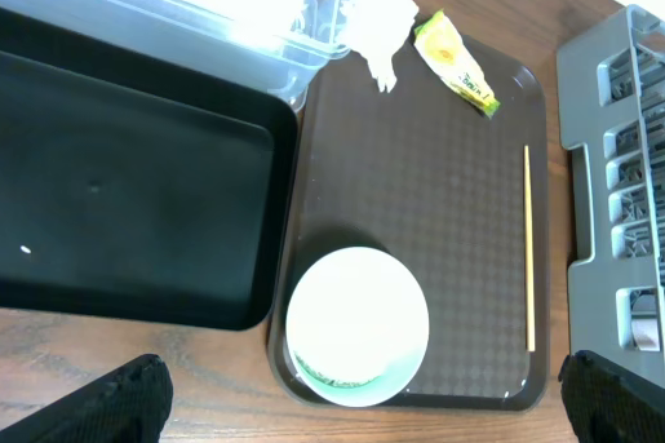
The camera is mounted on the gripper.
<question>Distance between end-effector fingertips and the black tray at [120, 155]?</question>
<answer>Looks like 11.7 in.</answer>
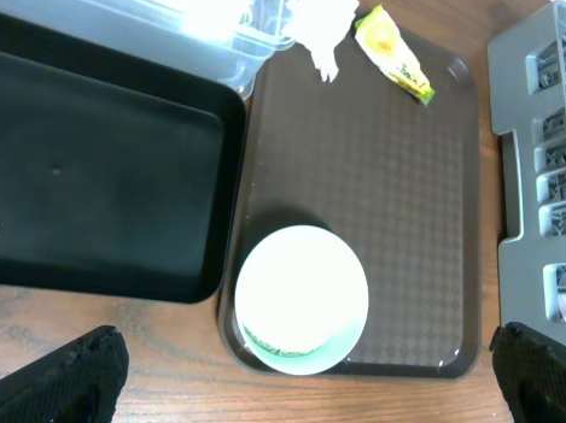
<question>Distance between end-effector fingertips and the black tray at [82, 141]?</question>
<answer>Looks like 11.7 in.</answer>
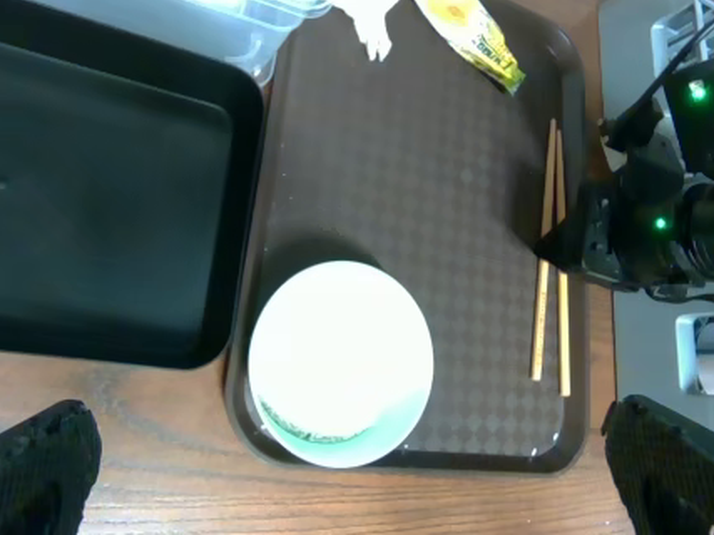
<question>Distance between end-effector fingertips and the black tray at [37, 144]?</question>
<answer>Looks like 11.7 in.</answer>
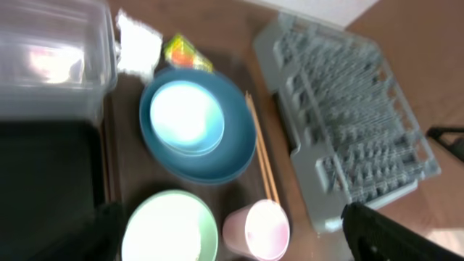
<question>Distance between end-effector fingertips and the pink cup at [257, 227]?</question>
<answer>Looks like 10.4 in.</answer>
